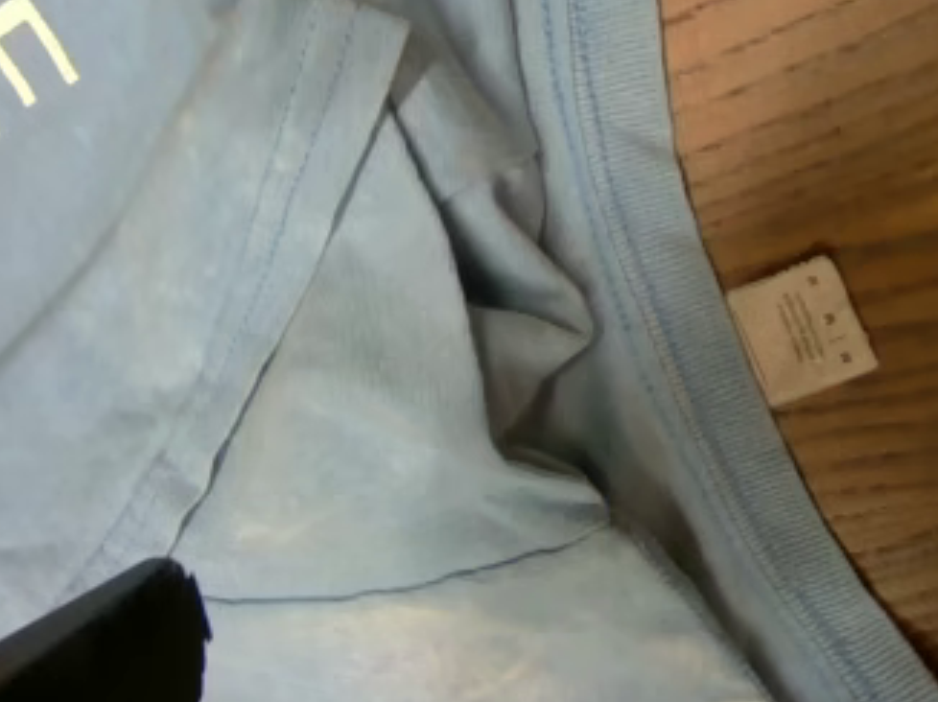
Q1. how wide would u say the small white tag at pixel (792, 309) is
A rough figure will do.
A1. approx. 2 centimeters

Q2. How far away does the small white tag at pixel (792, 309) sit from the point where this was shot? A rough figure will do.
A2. approx. 20 centimeters

